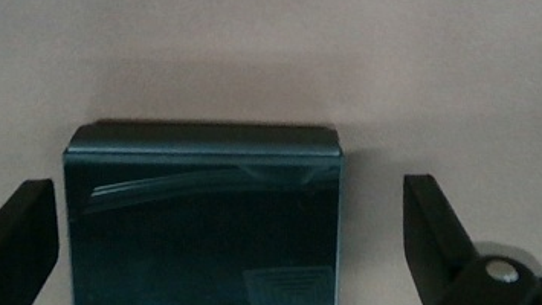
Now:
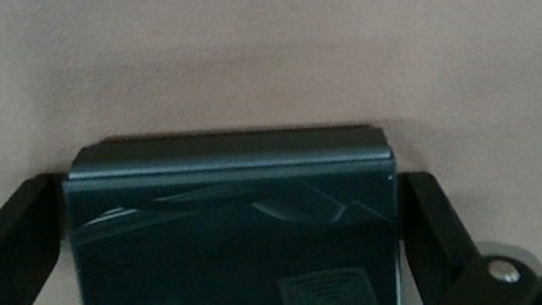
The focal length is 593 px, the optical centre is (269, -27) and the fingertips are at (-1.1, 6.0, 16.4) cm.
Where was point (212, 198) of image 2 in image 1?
[189, 183]
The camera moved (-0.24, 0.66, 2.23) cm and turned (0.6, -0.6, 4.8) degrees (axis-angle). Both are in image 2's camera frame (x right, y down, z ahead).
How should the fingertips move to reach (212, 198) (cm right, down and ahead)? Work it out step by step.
Match in image 1: (189, 183)
Lens distortion: small
Corrected for the turn = (189, 183) rotated by (-0.6, 0.6, -4.8) degrees = (213, 195)
Disparity in y = 195 − 198 = -3 px, too small to triangulate
Depth by eye ≈ 12.5 cm
Right of the camera = (x − centre x) × depth / focal length = (212 − 269) × 12.5 / 593 = -1.2 cm
Down from the camera = (y − centre y) × depth / focal length = (198 − (-27)) × 12.5 / 593 = 4.7 cm
From the fingertips = (right, down, depth) − fingertips = (-1.2, 4.7, 12.5) − (-1.1, 6.0, 16.4) = (-0.1, -1.3, -3.9) cm
Between the fingers? maybe
